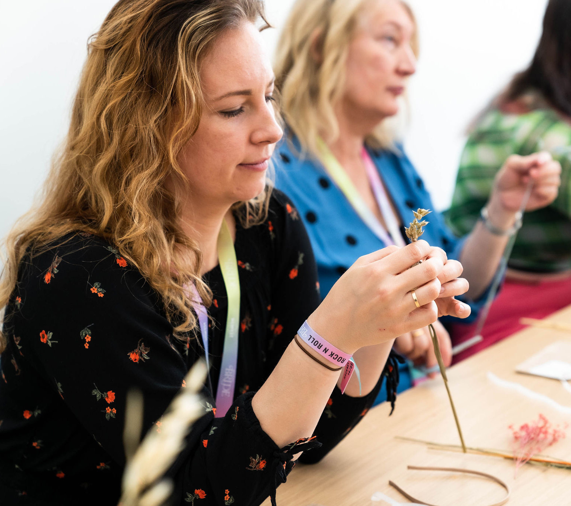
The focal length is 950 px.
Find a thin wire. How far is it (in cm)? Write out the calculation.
Position in the image: (501, 268)
Edges: (474, 343), (533, 180)
Size in pixels = √((533 - 474)² + (343 - 180)²) = 173 px
Actual size ≈ 30.0 cm
Depth = focal length × actual size / size in pixels = 950 × 30.0 / 173 = 164.7 cm
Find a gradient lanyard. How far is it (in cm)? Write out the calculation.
Position in the image: (232, 323)
Edges: (223, 415), (225, 220)
Size in pixels = √((225 - 223)² + (415 - 220)²) = 195 px
Actual size ≈ 23.2 cm
Depth = focal length × actual size / size in pixels = 950 × 23.2 / 195 = 113.0 cm
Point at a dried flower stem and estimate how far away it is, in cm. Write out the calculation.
Position in the image: (413, 237)
Edges: (413, 212), (465, 452)
Size in pixels = √((465 - 413)² + (452 - 212)²) = 246 px
Actual size ≈ 23.6 cm
Depth = focal length × actual size / size in pixels = 950 × 23.6 / 246 = 91.1 cm
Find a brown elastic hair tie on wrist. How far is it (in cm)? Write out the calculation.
Position in the image: (314, 357)
Edges: (293, 340), (339, 370)
Size in pixels = √((339 - 293)² + (370 - 340)²) = 55 px
Actual size ≈ 5.3 cm
Depth = focal length × actual size / size in pixels = 950 × 5.3 / 55 = 91.5 cm
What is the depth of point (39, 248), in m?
1.00
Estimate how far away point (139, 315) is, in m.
0.97
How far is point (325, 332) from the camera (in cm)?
90.0
